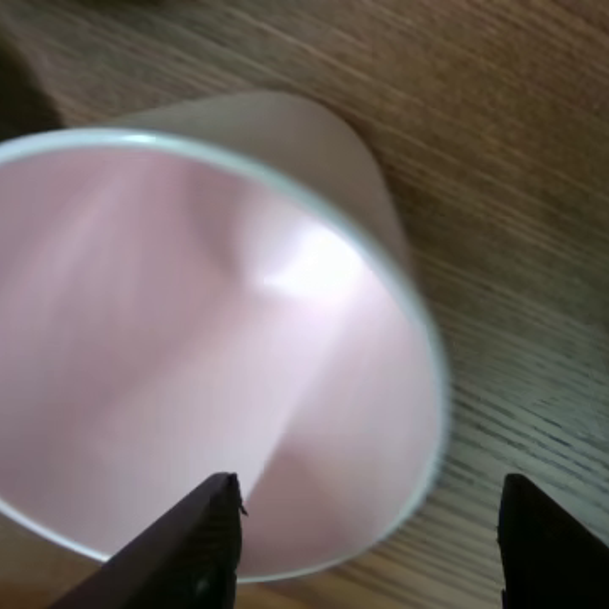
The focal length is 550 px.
Q1. Would moving the gripper 2 cm in its pointing direction leave it still before the pink cup at (159, 330)? Write 1 for yes and 0 for no.
A1. 1

Q2. How much should the claw move across and up or down to aim at the pink cup at (159, 330)? Use a full sentence.
A2. To face the pink cup at (159, 330) head-on, the hand should translate 5.1 cm to the left and 0.8 cm up.

